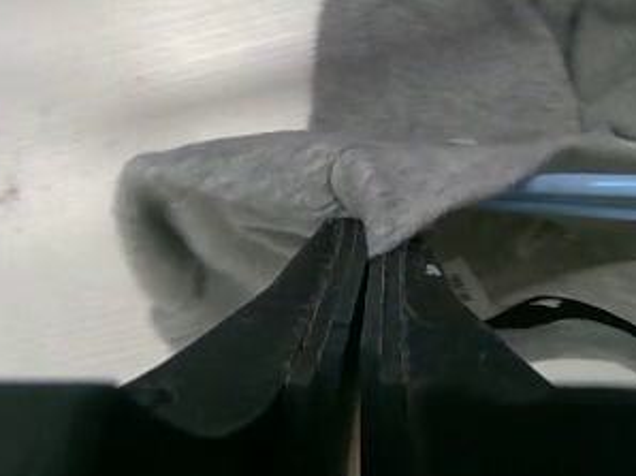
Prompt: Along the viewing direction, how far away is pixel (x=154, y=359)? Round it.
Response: 19 in

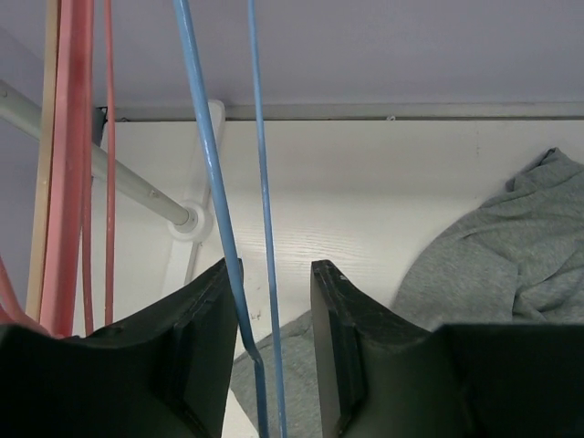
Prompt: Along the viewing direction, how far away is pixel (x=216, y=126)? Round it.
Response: 21 in

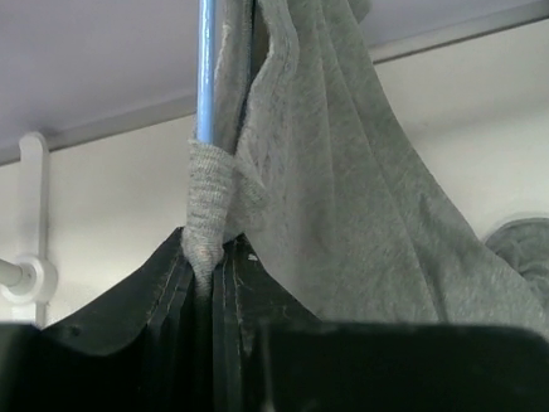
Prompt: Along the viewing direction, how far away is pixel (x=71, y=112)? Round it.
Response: 24 in

